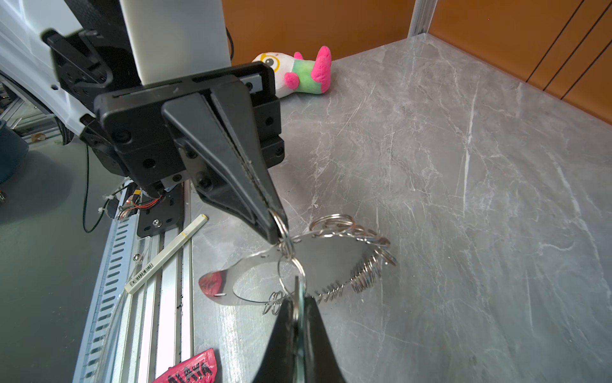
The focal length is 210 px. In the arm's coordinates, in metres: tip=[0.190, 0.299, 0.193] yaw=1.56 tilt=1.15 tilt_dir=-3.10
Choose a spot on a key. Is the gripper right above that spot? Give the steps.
Key: at (299, 296)
Where the gripper would land: (300, 309)
Error right in the picture ≈ 0.002 m
Error up in the picture ≈ 0.000 m
Picture right, in the arm's axes = (cos(yaw), sin(yaw)) = (cos(1.56), sin(1.56)) = (0.011, 1.000)
Picture up, in the arm's axes = (-sin(yaw), cos(yaw)) = (-1.000, 0.011)
Move = error right × picture right + error up × picture up = 0.002 × (0.011, 1.000) + 0.000 × (-1.000, 0.011) = (0.000, 0.002) m
New position = tip + move = (0.190, 0.299) + (0.000, 0.002) = (0.190, 0.301) m
Length of the move = √(0.000² + 0.002²) = 0.002 m
Lined up (within 0.02 m)? 0.002 < 0.02, so yes
